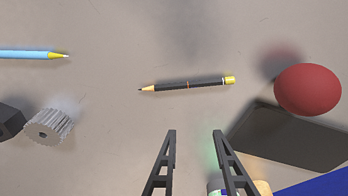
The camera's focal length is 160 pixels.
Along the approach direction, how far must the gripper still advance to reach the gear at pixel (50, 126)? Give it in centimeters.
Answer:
3.6
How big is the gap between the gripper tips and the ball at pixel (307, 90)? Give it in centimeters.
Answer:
8.4
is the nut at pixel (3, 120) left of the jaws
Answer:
Yes
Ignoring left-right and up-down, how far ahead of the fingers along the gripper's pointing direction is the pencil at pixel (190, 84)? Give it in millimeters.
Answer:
44
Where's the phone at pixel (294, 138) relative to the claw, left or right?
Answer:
right
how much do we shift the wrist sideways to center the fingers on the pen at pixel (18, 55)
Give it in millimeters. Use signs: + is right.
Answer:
-150
